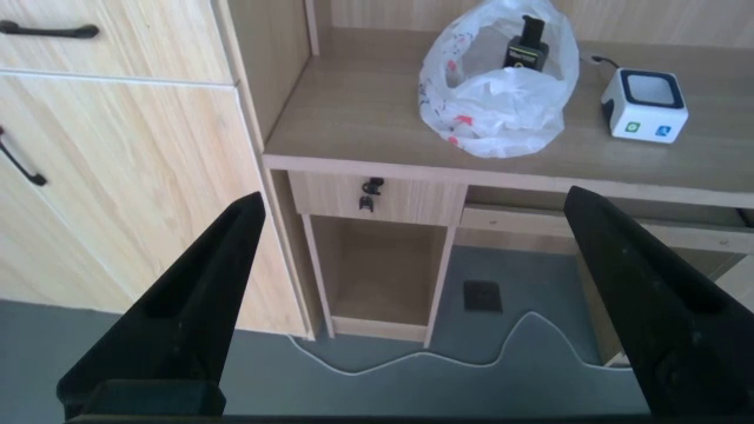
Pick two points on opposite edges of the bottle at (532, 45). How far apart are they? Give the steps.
Real size ~ 5.6 cm
Edges: (512, 40), (548, 49)
Size in pixels = sqrt((548 - 512)**2 + (49 - 40)**2) = 37 px
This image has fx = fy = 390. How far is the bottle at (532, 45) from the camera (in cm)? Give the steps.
Distance = focal length * real size / size in pixels = 390 * 5.6 / 37 = 59.0 cm
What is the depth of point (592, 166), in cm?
54.1
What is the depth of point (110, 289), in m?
0.880
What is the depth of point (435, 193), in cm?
57.9
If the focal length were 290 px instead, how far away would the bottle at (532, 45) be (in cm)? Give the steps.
Distance = focal length * real size / size in pixels = 290 * 5.6 / 37 = 43.9 cm
